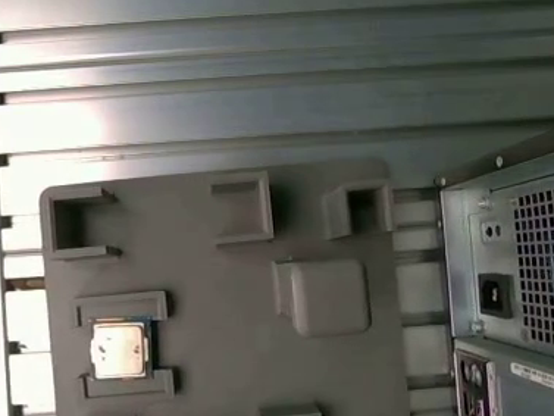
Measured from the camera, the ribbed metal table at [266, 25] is 384 millimetres away.
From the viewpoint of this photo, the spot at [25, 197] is 358 millimetres away.
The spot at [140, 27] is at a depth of 376 millimetres.
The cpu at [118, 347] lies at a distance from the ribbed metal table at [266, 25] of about 224 millimetres.
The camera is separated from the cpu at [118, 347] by 336 millimetres.
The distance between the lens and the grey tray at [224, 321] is 356 millimetres.
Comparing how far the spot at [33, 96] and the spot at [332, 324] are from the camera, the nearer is the spot at [332, 324].
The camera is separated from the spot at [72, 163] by 363 millimetres.
